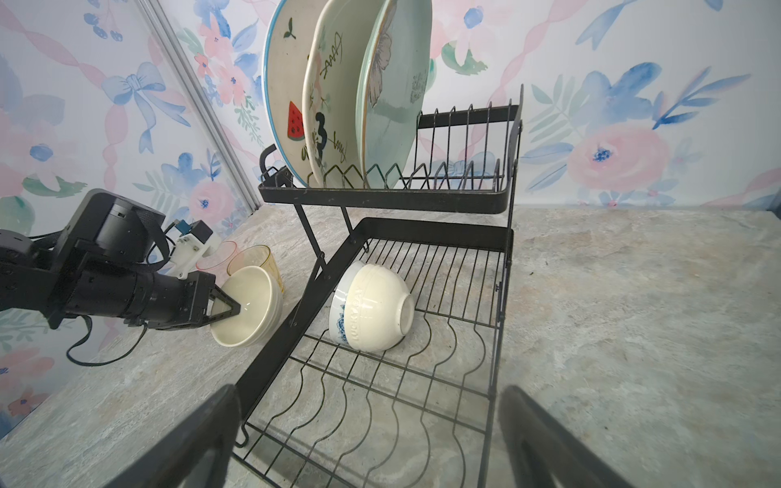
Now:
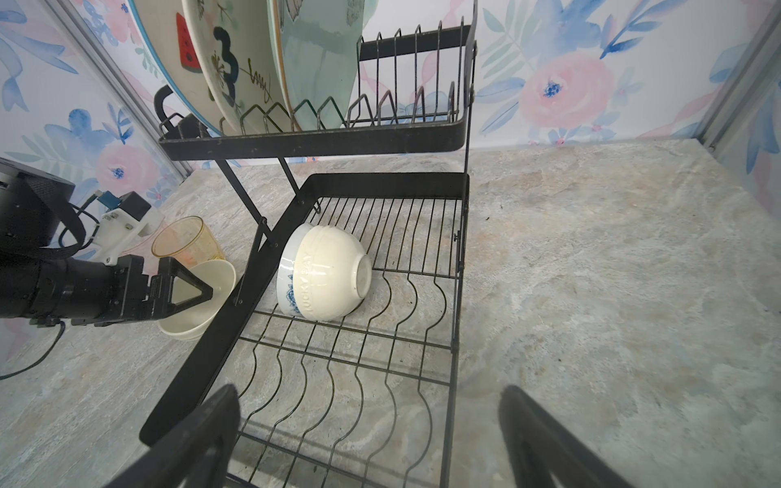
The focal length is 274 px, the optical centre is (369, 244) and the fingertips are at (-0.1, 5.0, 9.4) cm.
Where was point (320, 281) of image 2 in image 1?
[368, 314]
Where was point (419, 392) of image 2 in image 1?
[454, 436]
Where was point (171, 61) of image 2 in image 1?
[281, 131]
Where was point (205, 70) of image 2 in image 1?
[308, 142]
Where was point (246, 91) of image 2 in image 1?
[329, 154]
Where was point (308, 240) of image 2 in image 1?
[361, 276]
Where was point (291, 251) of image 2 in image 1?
[345, 284]
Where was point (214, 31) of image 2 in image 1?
[316, 115]
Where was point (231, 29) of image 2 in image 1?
[326, 112]
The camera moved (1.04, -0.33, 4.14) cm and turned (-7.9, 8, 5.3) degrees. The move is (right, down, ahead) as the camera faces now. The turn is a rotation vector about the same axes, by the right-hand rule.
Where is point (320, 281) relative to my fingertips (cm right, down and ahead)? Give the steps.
Match in image 1: (368, 314)
Lens distortion: small, but non-square pixels can throw off triangulation
Estimated depth ≈ 29.0 cm
Right of the camera ≈ -5.2 cm
Down from the camera ≈ 3.7 cm
From the fingertips = (right, down, depth) − fingertips = (-5.2, 3.7, 29.0) − (-0.1, 5.0, 9.4) = (-5.1, -1.3, 19.6) cm
Between the fingers? no
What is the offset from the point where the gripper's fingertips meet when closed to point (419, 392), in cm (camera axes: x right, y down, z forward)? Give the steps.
Match in image 1: (454, 436)
Lens distortion: small, but non-square pixels can throw off triangulation
Estimated depth ≈ 28.9 cm
Right of the camera ≈ 5.4 cm
Down from the camera ≈ 14.7 cm
From the fingertips = (right, down, depth) − fingertips = (5.4, 14.7, 28.9) − (-0.1, 5.0, 9.4) = (5.5, 9.7, 19.5) cm
Between the fingers? no
